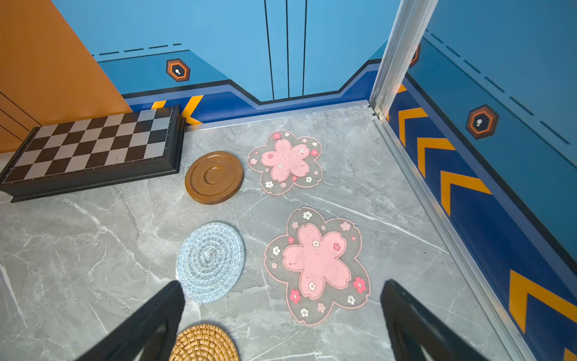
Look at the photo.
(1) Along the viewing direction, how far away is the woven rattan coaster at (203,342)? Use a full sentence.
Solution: The woven rattan coaster at (203,342) is at a depth of 25.5 cm.
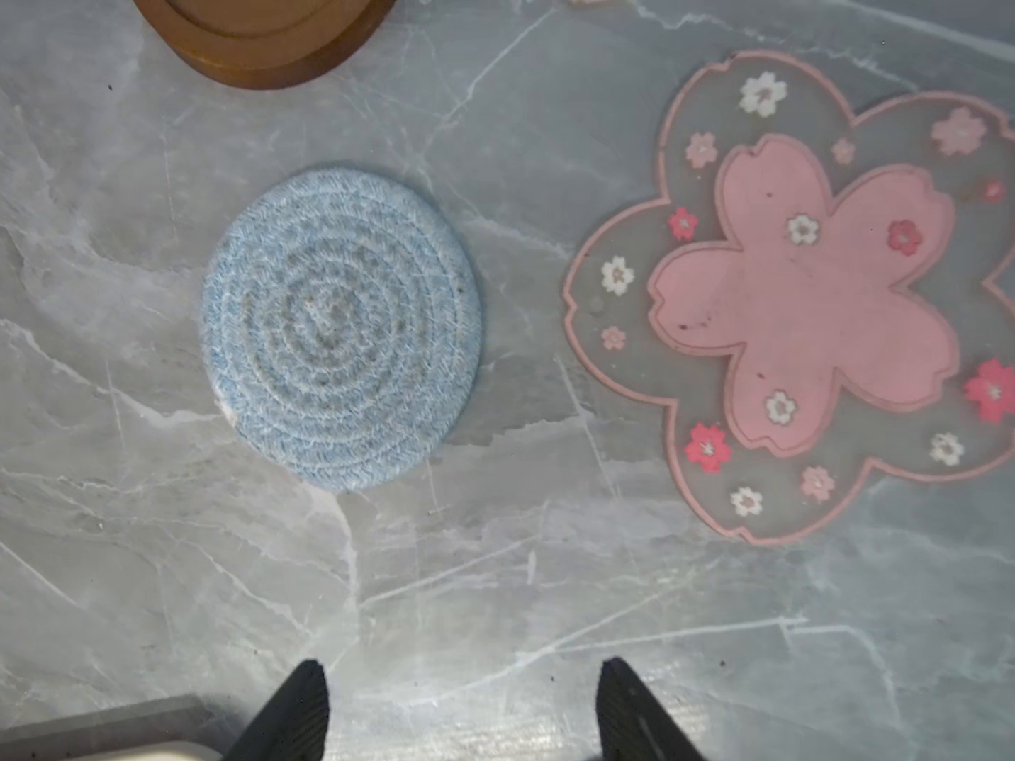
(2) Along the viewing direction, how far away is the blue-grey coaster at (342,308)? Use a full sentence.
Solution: The blue-grey coaster at (342,308) is at a depth of 17.9 cm.
